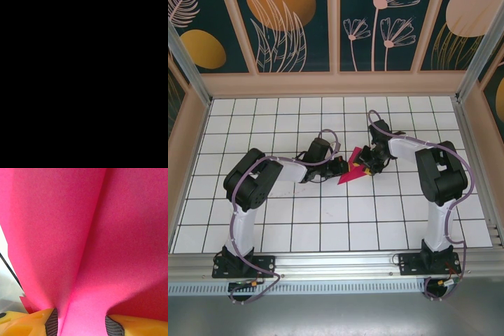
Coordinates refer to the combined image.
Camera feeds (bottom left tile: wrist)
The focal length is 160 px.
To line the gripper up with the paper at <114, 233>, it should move 1.1cm to the right and 5.3cm up.
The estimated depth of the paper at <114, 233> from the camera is 6.4cm.
